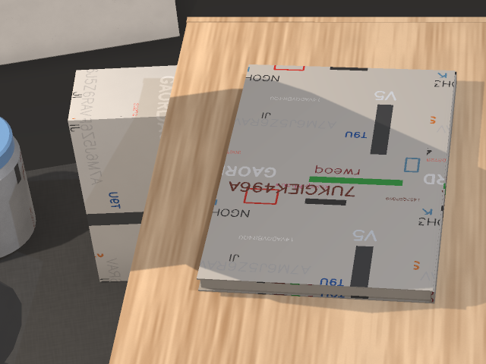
| estimated depth of the book at <333, 185> | 1.05 metres |
| far object point <99, 250> vs point <449, 275> | Point <99, 250> |
| point <99, 250>–the book at <333, 185> distance | 0.35 metres |
| range to point <108, 190> | 1.30 metres |
| point <183, 78> distance from lens | 1.16 metres |
| depth at point <425, 290> | 0.98 metres |
| viewer distance to point <142, 182> | 1.30 metres |
| distance from camera to point <220, 7> | 2.76 metres |
